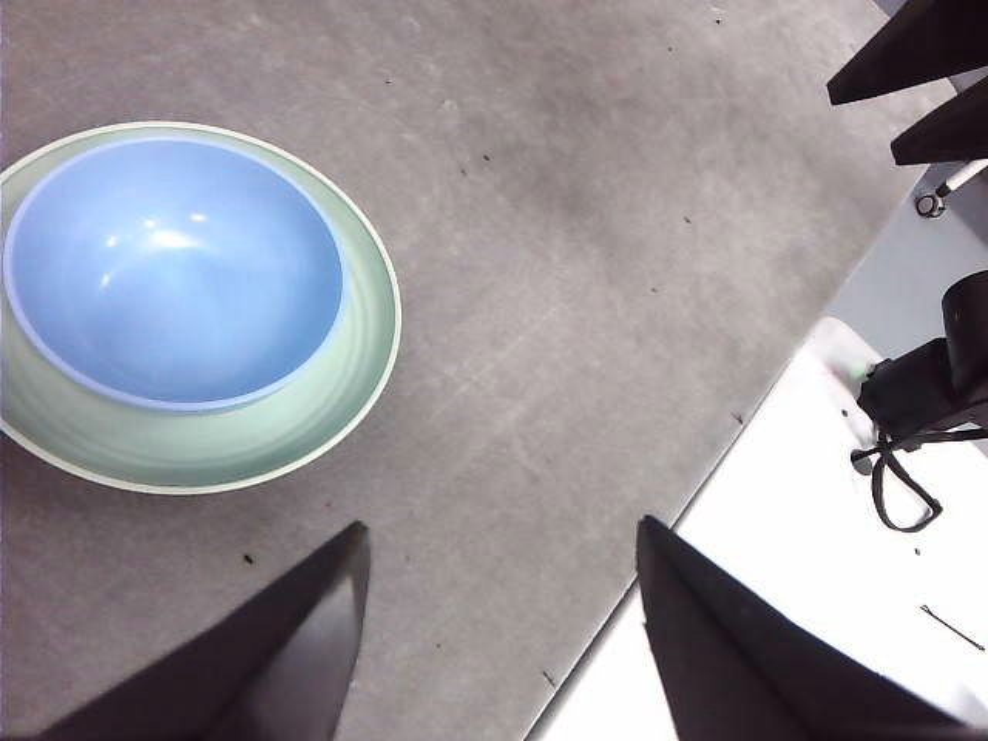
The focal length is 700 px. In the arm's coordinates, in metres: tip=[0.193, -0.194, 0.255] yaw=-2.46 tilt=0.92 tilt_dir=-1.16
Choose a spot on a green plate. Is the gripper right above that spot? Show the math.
Green plate: pixel (104, 440)
Spot straight below the gripper: (334, 684)
Error right in the picture ≈ -0.114 m
Error up in the picture ≈ 0.095 m
Picture right, in the arm's axes = (cos(yaw), sin(yaw)) = (cos(-2.46), sin(-2.46)) = (-0.777, -0.630)
Picture up, in the arm's axes = (-sin(yaw), cos(yaw)) = (0.630, -0.777)
Move = error right · picture right + error up · picture up = -0.114 · (-0.777, -0.630) + 0.095 · (0.630, -0.777) = (0.148, -0.002) m
Goal = tip + move = (0.193, -0.194) + (0.148, -0.002) = (0.341, -0.196) m
Distance to move = √(0.148² + (-0.002)²) = 0.148 m
Lined up (within 0.02 m)? 0.148 ≥ 0.02, so no
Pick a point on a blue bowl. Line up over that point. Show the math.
Blue bowl: pixel (173, 274)
Spot straight below the gripper: (334, 684)
Error right in the picture ≈ -0.105 m
Error up in the picture ≈ 0.187 m
Picture right, in the arm's axes = (cos(yaw), sin(yaw)) = (cos(-2.46), sin(-2.46)) = (-0.777, -0.630)
Picture up, in the arm's axes = (-sin(yaw), cos(yaw)) = (0.630, -0.777)
Move = error right · picture right + error up · picture up = -0.105 · (-0.777, -0.630) + 0.187 · (0.630, -0.777) = (0.199, -0.079) m
Goal = tip + move = (0.193, -0.194) + (0.199, -0.079) = (0.392, -0.273) m
Distance to move = √(0.199² + (-0.079)²) = 0.214 m
Already lined up (within 0.02 m)? 0.214 ≥ 0.02, so no
